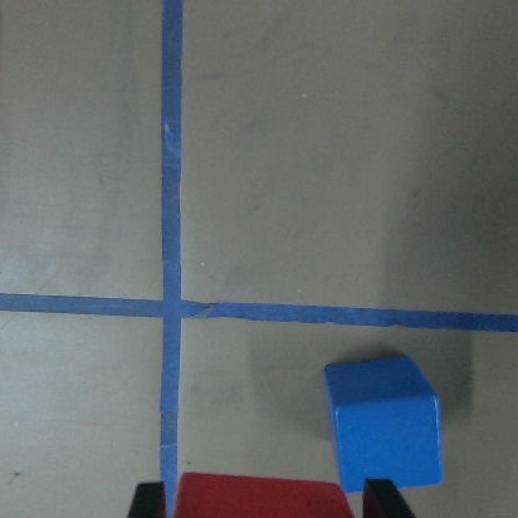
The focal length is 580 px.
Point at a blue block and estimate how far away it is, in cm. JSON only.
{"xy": [384, 402], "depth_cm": 27.6}
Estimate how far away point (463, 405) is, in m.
0.327
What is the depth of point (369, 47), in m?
0.278
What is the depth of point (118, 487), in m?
0.353
